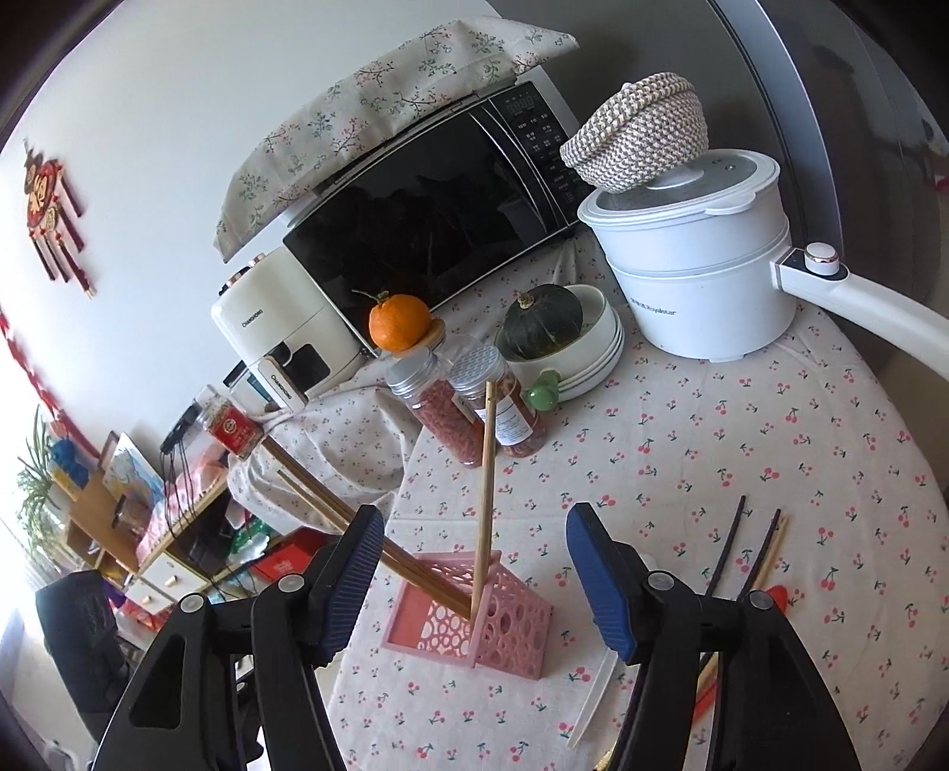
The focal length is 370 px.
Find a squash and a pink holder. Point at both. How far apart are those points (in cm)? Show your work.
Squash: pixel (545, 319), depth ≈ 38.7 cm
Pink holder: pixel (512, 622), depth ≈ 21.4 cm
Difference in the image plane ≈ 24.8 cm
Depth difference = 38.7 - 21.4 = 17.3 cm
Total distance = √(difference in the image plane² + depth difference²) = √(24.8² + 17.3²) = 30.2 cm
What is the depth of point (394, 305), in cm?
43.4
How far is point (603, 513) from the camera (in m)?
0.301
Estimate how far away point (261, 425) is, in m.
0.726
